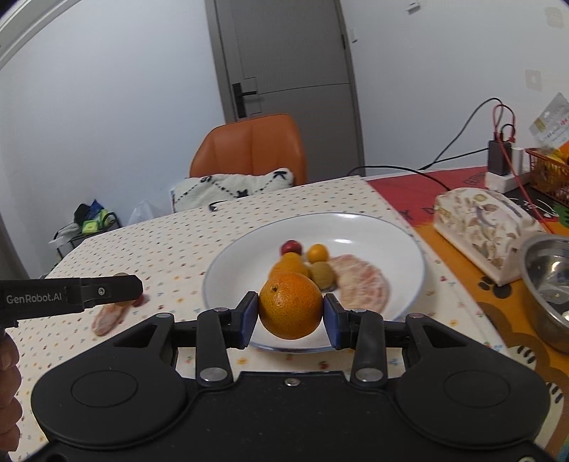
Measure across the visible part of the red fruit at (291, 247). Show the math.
Actual span ≈ 2.5 cm
Edges: (280, 248), (302, 247)
Apparent span = √((302 - 280)² + (248 - 247)²) = 22 px
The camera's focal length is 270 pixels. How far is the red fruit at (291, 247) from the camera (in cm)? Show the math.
Depth = focal length × actual span / apparent span = 270 × 2.5 / 22 = 30.7 cm
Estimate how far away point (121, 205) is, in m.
1.68
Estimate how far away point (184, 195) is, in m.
0.90
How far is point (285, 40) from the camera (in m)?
1.36
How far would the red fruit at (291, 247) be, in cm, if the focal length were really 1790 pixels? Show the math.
Depth = focal length × actual span / apparent span = 1790 × 2.5 / 22 = 203.4 cm
